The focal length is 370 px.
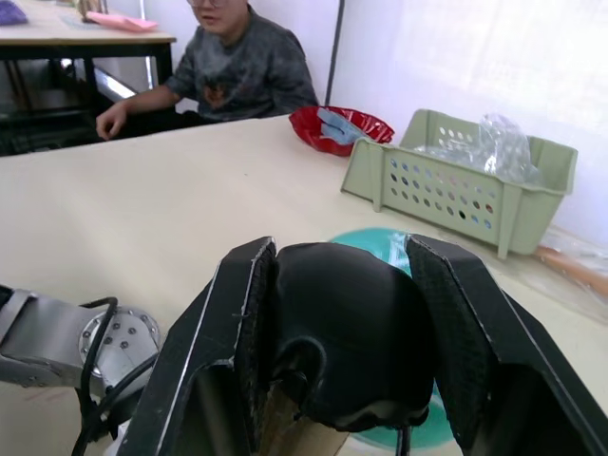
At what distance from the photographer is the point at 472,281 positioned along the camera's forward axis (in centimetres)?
6.7

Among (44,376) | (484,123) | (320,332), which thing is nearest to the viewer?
(320,332)

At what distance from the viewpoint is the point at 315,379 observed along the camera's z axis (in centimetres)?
6.5

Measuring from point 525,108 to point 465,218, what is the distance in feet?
1.07

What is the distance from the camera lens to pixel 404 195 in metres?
0.58

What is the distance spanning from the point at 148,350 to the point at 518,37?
79.3 cm

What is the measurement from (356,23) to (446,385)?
3.398 ft

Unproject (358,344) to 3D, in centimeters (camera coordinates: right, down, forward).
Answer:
(1.0, 2.2, 6.8)

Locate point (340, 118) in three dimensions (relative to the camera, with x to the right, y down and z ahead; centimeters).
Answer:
(8.0, -23.5, 83.1)

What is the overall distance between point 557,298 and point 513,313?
0.51m

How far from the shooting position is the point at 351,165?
615mm

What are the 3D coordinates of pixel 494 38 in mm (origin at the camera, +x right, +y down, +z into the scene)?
(370, -360, 717)

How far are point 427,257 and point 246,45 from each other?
1.13 m

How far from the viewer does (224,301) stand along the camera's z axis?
0.213 ft

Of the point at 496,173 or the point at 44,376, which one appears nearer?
the point at 44,376

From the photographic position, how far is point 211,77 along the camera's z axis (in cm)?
112.8

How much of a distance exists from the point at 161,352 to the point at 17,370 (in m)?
0.28

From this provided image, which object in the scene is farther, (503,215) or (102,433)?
(503,215)

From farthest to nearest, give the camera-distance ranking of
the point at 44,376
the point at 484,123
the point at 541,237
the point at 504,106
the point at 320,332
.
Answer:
the point at 504,106 → the point at 484,123 → the point at 541,237 → the point at 44,376 → the point at 320,332

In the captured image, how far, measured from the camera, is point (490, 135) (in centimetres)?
58.7

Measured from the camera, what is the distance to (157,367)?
5.9 centimetres

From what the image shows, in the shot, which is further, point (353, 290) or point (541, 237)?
point (541, 237)

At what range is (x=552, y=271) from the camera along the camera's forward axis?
0.51m
